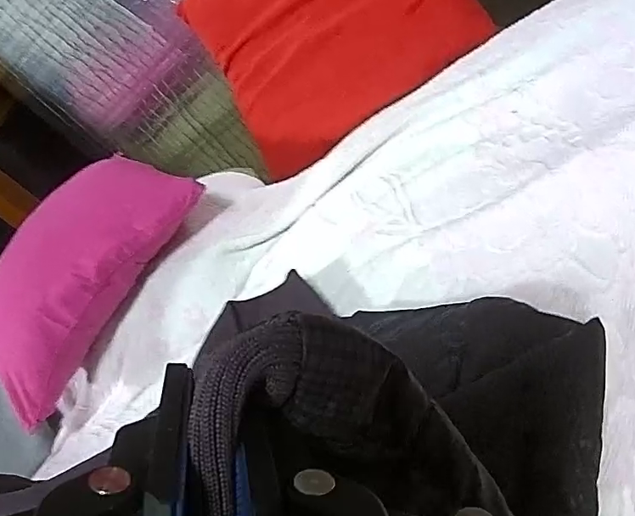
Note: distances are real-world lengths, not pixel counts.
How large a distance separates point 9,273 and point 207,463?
68.0cm

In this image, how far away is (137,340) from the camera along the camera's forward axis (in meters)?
0.639

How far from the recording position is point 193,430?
0.094m

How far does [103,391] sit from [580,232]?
625mm

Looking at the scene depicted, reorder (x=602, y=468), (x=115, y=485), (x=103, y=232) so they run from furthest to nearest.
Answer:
(x=103, y=232), (x=602, y=468), (x=115, y=485)

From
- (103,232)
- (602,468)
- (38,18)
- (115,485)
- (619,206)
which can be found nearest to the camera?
(115,485)

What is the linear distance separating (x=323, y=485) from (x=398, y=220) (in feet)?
1.349

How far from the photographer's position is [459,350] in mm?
304

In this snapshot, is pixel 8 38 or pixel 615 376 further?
pixel 8 38

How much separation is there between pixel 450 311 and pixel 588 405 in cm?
12.8

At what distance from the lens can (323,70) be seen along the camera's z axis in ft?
2.168

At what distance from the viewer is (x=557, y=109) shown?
0.411 meters

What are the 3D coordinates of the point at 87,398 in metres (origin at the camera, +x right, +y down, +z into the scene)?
(-0.326, 0.209, 0.686)

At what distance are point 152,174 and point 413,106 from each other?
338 millimetres

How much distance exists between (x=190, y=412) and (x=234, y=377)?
11 mm

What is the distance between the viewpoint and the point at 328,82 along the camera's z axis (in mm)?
659

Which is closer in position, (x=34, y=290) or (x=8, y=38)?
(x=34, y=290)

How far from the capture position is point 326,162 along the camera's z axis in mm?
627

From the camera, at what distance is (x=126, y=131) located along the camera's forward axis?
3.294ft

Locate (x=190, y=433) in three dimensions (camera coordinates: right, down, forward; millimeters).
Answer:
(-23, 33, 93)

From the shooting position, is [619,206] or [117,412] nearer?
[619,206]

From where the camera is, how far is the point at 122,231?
1.905 feet

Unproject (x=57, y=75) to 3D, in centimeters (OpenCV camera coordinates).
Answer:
(-49.9, -36.4, 89.0)
